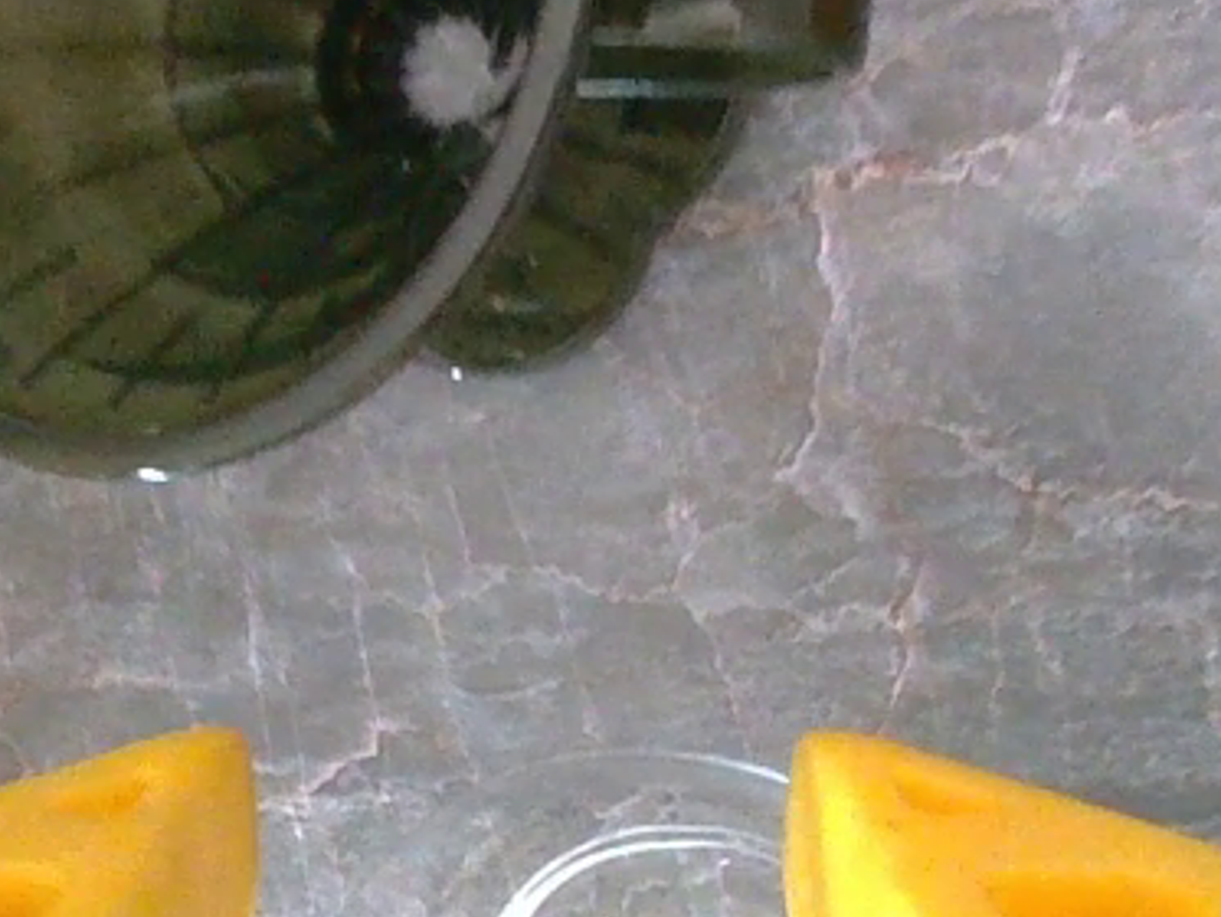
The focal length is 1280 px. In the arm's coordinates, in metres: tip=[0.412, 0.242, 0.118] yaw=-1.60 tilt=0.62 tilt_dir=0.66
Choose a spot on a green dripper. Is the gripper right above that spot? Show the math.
Green dripper: pixel (162, 31)
Spot straight below the gripper: (804, 563)
Error right in the picture ≈ -0.076 m
Error up in the picture ≈ 0.074 m
Picture right, in the arm's axes = (cos(yaw), sin(yaw)) = (cos(-1.60), sin(-1.60)) = (-0.029, -1.000)
Picture up, in the arm's axes = (-sin(yaw), cos(yaw)) = (1.000, -0.029)
Move = error right × picture right + error up × picture up = -0.076 × (-0.029, -1.000) + 0.074 × (1.000, -0.029) = (0.076, 0.074) m
Target = tip + move = (0.412, 0.242) + (0.076, 0.074) = (0.488, 0.316) m
Distance to move = √(0.076² + 0.074²) = 0.106 m
Lined up (within 0.02 m)? 0.106 ≥ 0.02, so no
